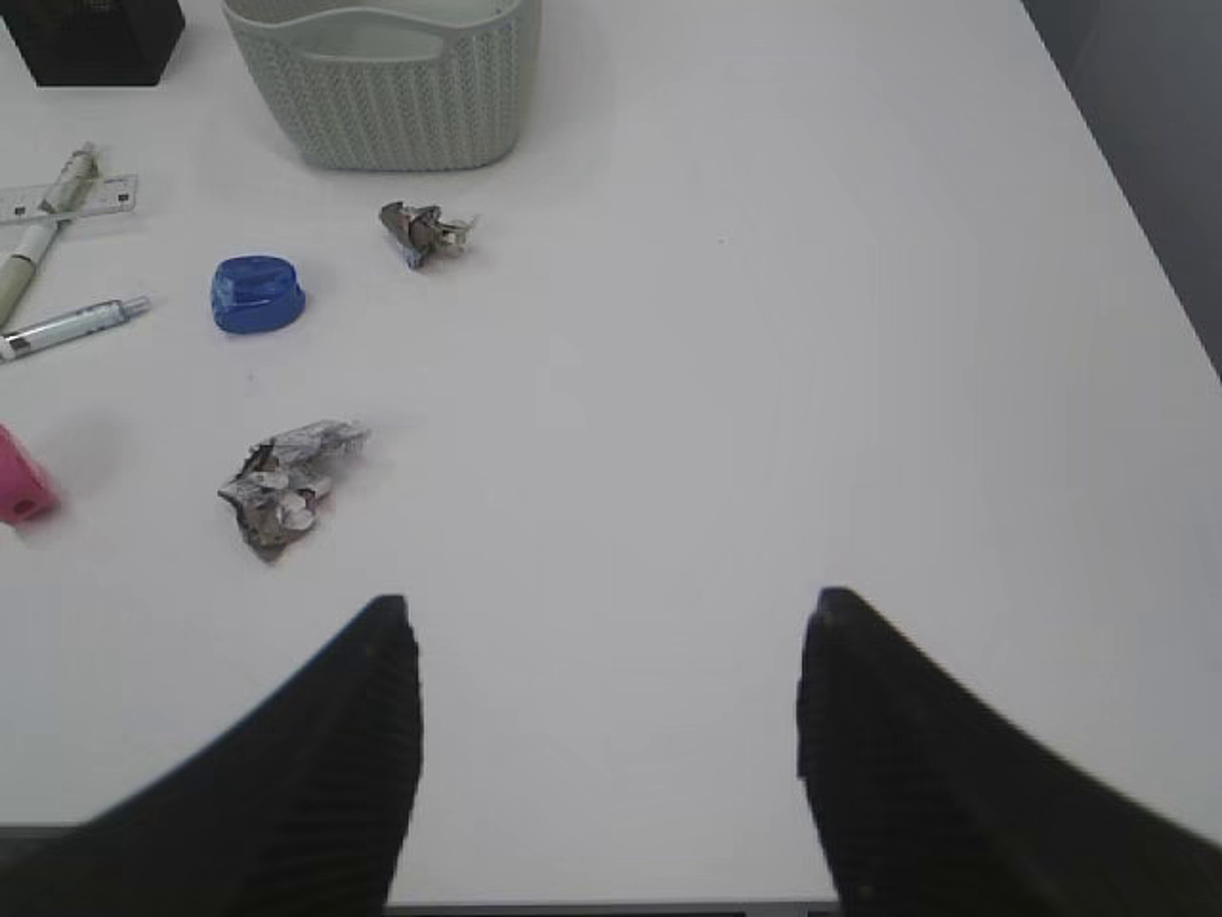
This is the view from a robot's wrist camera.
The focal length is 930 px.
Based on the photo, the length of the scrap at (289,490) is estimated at 2.2 inches.
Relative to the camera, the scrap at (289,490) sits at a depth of 15.0 inches.
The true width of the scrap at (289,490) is 1.3 inches.
